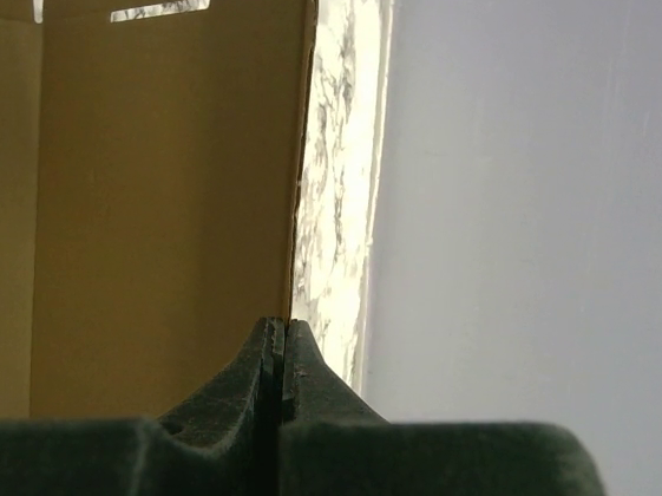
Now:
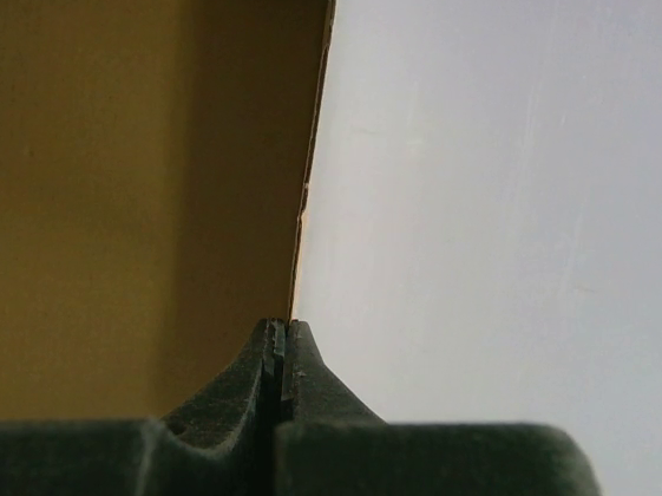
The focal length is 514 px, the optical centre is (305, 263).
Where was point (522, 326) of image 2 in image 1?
[618, 351]
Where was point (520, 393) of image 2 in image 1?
[621, 427]
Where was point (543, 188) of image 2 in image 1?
[632, 198]
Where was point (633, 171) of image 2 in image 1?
out of view
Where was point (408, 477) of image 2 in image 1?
on the gripper
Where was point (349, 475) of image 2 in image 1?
on the gripper
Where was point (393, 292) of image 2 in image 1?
[472, 314]
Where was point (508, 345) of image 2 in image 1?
[602, 372]
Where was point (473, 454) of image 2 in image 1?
on the gripper
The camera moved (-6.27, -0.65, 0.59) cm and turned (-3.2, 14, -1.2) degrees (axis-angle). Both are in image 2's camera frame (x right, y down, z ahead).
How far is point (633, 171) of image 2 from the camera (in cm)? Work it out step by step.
Same point in image 1: out of view, so can't triangulate
Depth by eye ≈ 51.5 cm
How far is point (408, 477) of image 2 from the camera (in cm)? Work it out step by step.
Same point in image 1: it moves with the camera, so can't triangulate
Depth by eye ≈ 3.1 cm
